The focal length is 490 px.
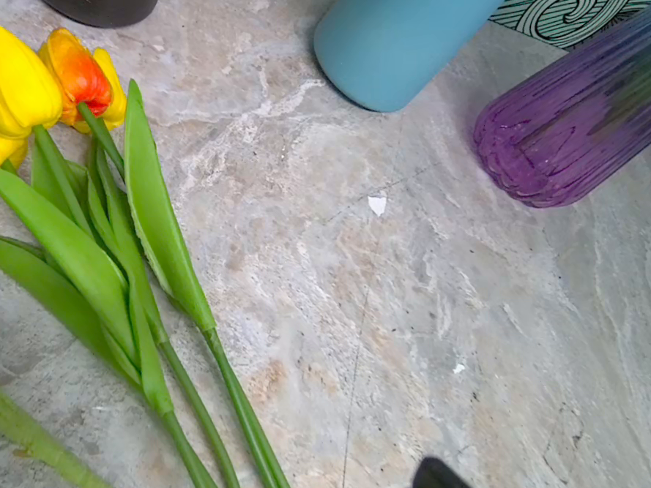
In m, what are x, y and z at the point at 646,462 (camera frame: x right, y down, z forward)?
(0.208, 0.137, 0.427)

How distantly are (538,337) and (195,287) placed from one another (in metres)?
0.286

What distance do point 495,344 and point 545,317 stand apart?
0.074 m

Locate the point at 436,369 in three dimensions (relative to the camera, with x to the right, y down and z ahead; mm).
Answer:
(63, 71, 346)

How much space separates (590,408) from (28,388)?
14.91 inches

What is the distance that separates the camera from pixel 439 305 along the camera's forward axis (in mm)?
375

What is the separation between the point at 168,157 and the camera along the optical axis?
29.0 centimetres

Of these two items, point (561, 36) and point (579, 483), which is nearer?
point (579, 483)

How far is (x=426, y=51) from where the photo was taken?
394 millimetres

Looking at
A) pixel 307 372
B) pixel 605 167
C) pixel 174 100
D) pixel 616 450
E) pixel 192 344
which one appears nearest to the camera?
pixel 192 344

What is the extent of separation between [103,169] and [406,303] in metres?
0.215

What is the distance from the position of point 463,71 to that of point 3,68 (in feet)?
1.652

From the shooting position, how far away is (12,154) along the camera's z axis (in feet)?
0.650

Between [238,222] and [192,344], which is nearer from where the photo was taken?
[192,344]

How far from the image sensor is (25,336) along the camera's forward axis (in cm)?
19.8

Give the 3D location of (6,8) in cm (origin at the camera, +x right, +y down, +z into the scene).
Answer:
(-20.0, -14.0, 26.2)

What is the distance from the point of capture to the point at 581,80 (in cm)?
44.6

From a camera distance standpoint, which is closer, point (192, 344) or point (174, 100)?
point (192, 344)

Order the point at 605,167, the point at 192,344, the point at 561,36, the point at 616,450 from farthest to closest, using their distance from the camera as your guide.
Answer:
the point at 561,36 → the point at 605,167 → the point at 616,450 → the point at 192,344

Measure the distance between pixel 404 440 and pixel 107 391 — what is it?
0.169 m

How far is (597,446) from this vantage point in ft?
1.322

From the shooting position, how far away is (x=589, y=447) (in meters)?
0.399

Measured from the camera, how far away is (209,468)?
0.228m
